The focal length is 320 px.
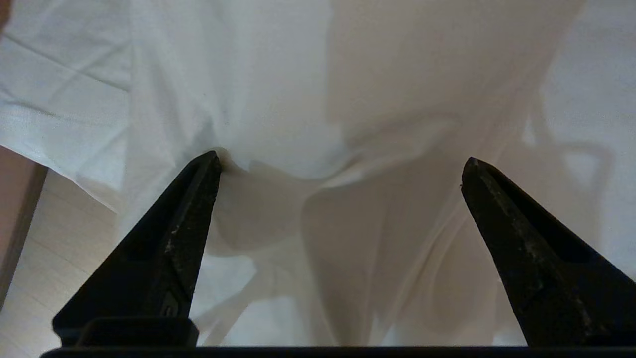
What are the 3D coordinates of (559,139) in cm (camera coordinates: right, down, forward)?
(14.5, -2.3, 19.1)

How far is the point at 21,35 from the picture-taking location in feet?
1.342

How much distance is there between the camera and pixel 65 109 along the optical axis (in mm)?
372

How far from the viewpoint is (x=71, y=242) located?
4.133 feet

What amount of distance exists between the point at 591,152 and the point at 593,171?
12 mm

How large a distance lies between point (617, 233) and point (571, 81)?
96 mm

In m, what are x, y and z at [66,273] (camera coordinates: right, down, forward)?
(-1.004, 0.382, 1.266)

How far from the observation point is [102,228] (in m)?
1.202

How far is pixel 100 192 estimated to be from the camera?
0.363 meters

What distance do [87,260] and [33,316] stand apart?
409 millimetres

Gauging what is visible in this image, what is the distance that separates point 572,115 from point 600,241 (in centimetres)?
8.0

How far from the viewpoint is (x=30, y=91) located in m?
0.395

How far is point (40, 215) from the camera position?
1.327 metres

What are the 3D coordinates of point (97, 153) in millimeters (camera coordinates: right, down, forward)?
(-246, -27, 356)

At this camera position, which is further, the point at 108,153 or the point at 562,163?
the point at 108,153

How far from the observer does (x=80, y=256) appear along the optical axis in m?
1.239

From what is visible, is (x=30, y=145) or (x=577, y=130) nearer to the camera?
(x=577, y=130)

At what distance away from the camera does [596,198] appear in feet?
0.628

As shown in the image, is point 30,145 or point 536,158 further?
point 30,145

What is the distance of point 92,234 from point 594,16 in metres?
1.493

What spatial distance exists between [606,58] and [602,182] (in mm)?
71
